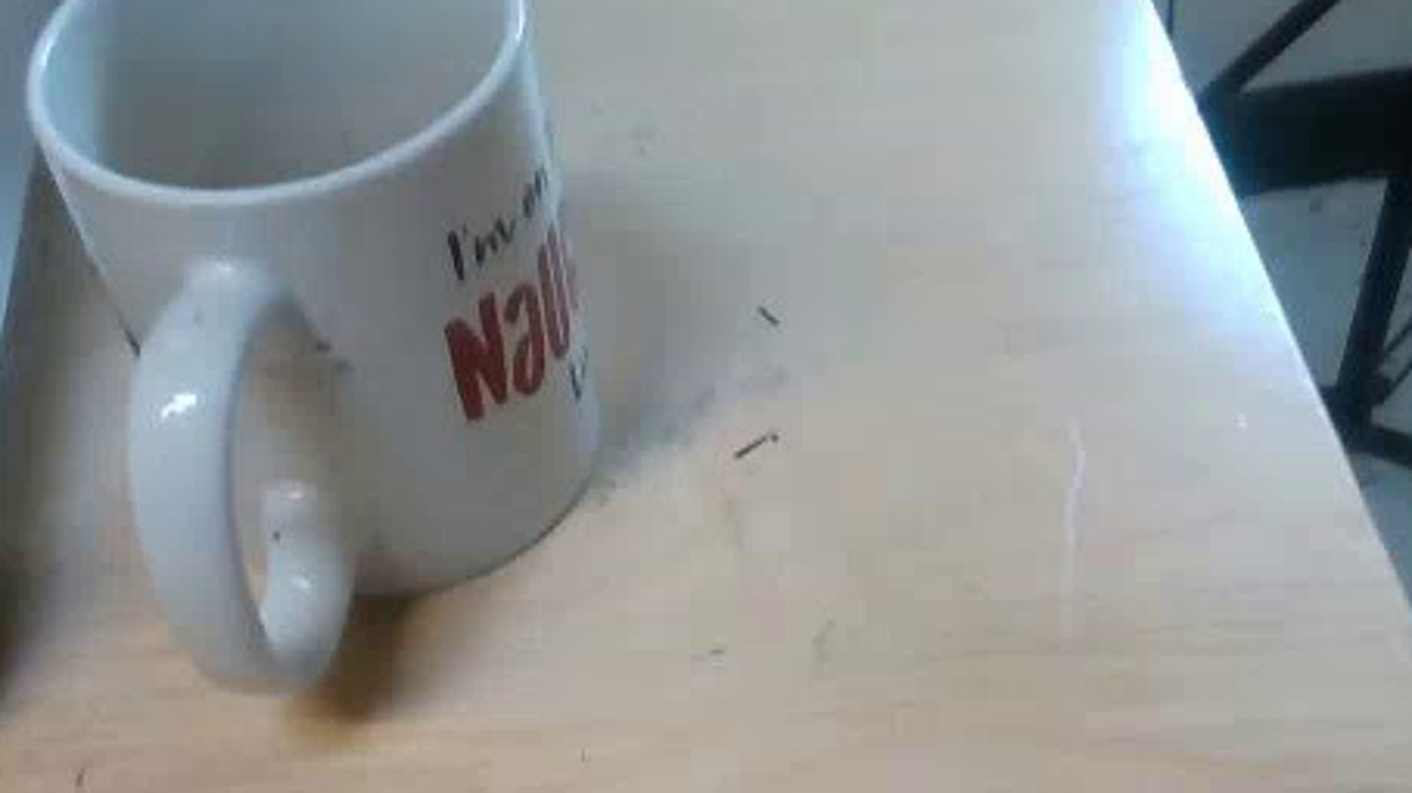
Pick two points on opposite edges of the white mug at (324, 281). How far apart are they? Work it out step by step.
Actual span: about 7.4 cm
Edge pixels: (131, 331), (561, 221)
Span in the image = sqrt((561 - 131)^2 + (331 - 221)^2) = 444 px
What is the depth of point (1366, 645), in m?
0.33
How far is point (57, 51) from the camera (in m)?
0.31
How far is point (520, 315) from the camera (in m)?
0.33
